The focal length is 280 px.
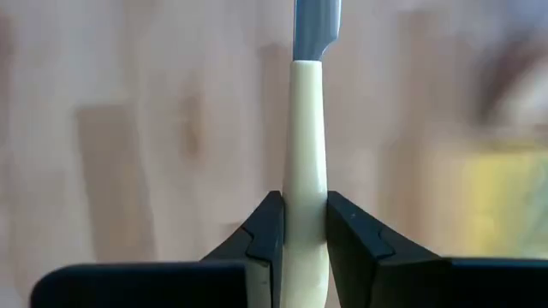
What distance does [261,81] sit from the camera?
0.710ft

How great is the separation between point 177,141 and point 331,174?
0.130 m

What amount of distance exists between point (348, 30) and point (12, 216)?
0.285 m

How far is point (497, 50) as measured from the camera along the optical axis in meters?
0.264

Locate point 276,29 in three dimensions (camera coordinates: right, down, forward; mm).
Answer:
(-2, -97, 213)

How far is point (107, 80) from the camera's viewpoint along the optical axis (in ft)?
0.627

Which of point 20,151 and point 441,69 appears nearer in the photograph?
point 20,151

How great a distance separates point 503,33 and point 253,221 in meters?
0.319

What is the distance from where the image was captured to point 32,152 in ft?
0.613

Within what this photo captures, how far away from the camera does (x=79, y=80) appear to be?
0.614 feet

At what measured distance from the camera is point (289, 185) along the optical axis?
9.4 centimetres

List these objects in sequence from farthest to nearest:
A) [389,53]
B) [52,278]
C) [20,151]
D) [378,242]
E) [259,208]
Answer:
[389,53] > [20,151] > [259,208] > [378,242] > [52,278]

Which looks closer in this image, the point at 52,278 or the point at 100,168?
the point at 52,278

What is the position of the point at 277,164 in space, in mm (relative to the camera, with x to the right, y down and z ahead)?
(0, 8, 229)

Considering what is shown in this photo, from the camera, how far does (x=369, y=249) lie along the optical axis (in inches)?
2.45

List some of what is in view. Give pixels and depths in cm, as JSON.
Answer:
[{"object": "cream handle", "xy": [306, 128], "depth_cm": 9.4}, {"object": "grey metal blade", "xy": [317, 20], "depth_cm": 9.4}]

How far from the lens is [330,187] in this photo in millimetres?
244

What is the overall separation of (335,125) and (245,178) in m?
0.088
